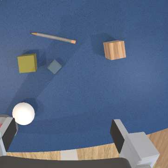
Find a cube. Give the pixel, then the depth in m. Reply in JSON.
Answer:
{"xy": [27, 63], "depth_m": 0.321}

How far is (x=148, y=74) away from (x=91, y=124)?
0.259m

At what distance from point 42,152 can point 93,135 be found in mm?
1346

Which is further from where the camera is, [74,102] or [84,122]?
[84,122]

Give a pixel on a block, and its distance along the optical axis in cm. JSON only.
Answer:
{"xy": [54, 66], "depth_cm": 35.7}

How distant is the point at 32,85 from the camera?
38.3 centimetres

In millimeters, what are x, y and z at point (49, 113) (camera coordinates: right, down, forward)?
(-109, 94, 423)

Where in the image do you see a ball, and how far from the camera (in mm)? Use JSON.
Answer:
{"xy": [23, 113], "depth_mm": 342}

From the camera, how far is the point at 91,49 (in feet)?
1.254

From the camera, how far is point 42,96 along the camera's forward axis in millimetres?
400

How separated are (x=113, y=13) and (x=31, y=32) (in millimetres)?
235

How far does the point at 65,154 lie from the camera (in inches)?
52.10

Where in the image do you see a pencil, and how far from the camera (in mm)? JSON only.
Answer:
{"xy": [54, 37], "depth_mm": 344}

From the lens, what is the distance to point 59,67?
360mm

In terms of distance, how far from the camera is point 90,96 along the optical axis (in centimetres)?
43.0

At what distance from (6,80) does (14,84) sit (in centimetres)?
2.8

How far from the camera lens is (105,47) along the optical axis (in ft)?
1.221

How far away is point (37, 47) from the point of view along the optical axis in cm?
35.1

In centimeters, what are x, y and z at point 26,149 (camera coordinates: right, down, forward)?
(-21.1, 24.9, 45.7)
